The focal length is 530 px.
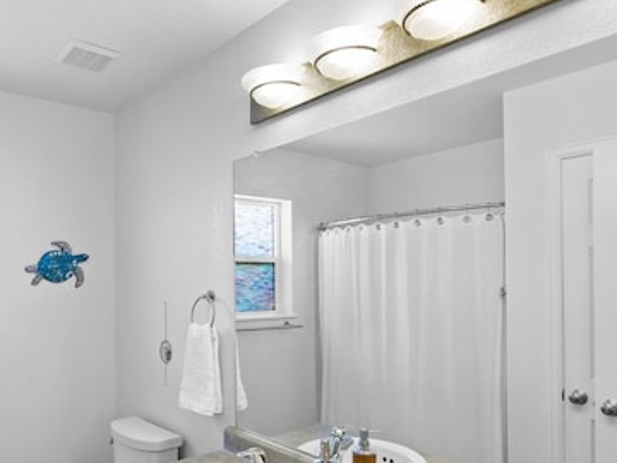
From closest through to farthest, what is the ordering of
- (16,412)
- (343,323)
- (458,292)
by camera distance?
(458,292) < (343,323) < (16,412)

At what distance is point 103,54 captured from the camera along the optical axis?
2.25 metres

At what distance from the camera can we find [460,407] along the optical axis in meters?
1.41

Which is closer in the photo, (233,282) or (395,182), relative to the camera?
(395,182)

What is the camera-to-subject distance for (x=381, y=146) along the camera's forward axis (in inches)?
63.3

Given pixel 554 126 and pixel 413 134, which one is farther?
pixel 413 134

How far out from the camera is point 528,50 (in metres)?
1.33

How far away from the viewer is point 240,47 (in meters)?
2.16

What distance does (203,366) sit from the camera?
213cm

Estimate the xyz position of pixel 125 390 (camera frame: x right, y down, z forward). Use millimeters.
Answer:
(-1005, 873, 2769)

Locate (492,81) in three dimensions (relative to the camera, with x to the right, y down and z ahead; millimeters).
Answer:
(429, -355, 1383)

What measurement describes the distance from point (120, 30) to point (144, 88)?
0.60m

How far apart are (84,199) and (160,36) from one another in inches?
44.0

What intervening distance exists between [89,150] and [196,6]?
1.30 metres

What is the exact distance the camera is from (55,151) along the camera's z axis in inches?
108

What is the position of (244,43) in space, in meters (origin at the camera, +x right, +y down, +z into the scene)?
(-0.27, -0.74, 2.14)

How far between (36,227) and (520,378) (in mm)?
2361

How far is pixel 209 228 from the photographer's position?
7.42ft

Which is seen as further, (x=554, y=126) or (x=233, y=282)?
(x=233, y=282)

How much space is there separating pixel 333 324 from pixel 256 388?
1.53 feet

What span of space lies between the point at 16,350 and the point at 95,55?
4.92 feet

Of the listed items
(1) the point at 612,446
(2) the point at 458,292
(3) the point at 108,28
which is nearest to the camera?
(1) the point at 612,446

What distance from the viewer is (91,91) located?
8.70ft
